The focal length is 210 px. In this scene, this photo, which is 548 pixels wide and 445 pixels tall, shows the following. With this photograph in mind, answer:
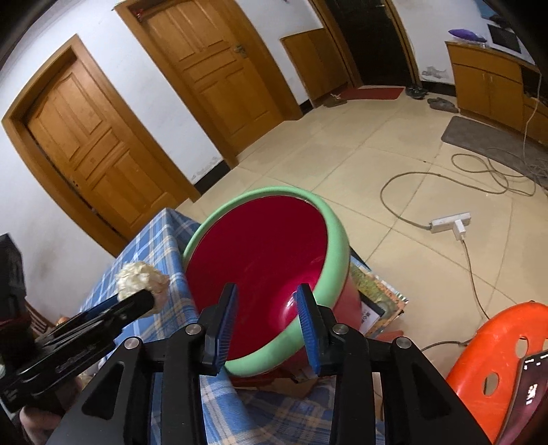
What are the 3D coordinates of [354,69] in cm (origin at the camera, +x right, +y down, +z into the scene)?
(103.6, -201.7, 184.7)

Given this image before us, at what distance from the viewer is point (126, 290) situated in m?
0.149

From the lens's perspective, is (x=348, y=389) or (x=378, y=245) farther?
(x=378, y=245)

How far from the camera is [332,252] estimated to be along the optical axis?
0.559 ft

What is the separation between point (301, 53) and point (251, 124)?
3.230 feet

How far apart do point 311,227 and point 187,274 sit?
0.643 ft

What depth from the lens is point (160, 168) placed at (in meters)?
1.660

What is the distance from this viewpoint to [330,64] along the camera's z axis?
1776 mm

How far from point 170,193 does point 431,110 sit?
2406 mm

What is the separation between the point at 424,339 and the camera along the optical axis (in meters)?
0.439

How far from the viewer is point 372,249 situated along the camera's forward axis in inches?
28.69

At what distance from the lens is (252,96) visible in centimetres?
181.4

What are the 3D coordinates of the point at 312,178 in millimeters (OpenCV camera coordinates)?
(254, -327, 1194)

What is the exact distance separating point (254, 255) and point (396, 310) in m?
0.287

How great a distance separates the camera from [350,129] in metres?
1.371

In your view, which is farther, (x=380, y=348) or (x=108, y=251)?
(x=108, y=251)

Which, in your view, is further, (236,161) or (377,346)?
(236,161)
